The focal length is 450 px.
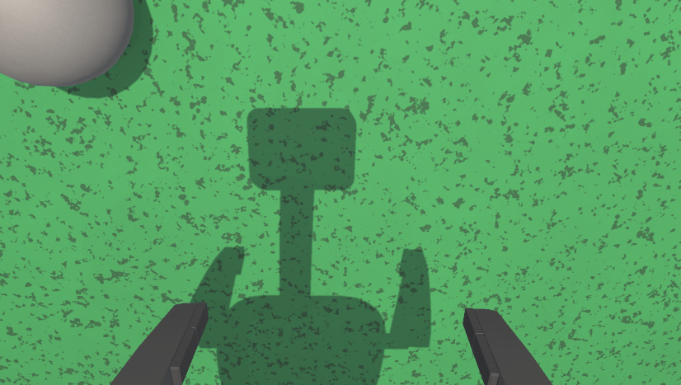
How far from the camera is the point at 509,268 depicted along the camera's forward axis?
24.0 centimetres

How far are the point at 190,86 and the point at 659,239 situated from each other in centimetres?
24.7

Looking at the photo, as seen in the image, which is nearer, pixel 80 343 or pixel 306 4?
pixel 306 4

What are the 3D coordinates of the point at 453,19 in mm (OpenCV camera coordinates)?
(47, -72, 187)

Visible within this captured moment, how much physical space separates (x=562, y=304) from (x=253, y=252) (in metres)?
0.174

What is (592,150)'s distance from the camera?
21.4cm

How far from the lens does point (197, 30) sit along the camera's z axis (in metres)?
0.185

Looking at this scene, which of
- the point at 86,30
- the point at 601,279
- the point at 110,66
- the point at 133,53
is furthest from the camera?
the point at 601,279

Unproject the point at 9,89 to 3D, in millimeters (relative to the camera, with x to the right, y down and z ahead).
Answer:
(-143, -45, 193)

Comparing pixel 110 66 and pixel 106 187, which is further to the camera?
pixel 106 187

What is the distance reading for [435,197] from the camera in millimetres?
221

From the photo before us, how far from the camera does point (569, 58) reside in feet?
0.641

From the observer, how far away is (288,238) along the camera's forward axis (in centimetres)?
22.8

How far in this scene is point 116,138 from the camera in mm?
204

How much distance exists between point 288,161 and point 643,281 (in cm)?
20.5

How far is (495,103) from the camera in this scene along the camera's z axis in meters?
0.203

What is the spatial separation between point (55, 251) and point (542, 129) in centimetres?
24.7
